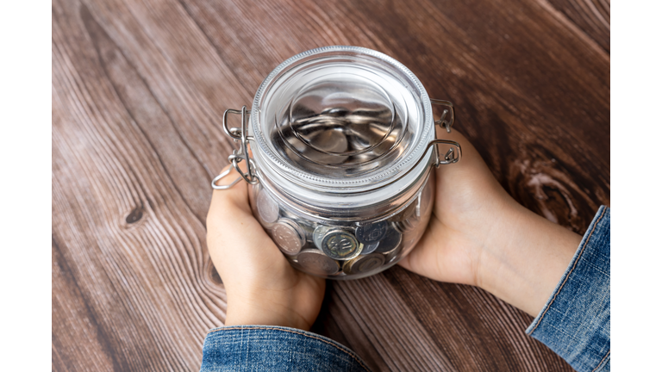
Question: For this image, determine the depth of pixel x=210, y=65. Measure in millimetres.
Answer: 445 millimetres, roughly.

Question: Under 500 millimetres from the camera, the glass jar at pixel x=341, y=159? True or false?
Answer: true

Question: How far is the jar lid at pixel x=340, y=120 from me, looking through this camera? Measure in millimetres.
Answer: Approximately 344 millimetres.

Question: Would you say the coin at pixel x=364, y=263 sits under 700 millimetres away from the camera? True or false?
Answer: true

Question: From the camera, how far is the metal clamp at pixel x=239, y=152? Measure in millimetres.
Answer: Roughly 353 millimetres.

